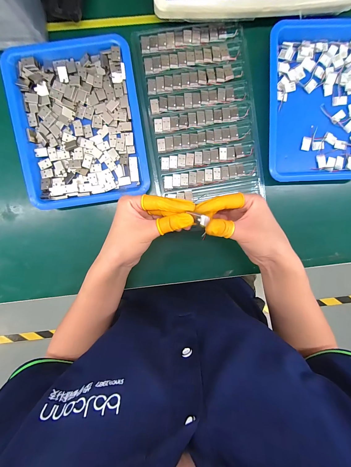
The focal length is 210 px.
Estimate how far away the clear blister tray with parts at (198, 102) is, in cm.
31.3
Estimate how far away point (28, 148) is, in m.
0.288
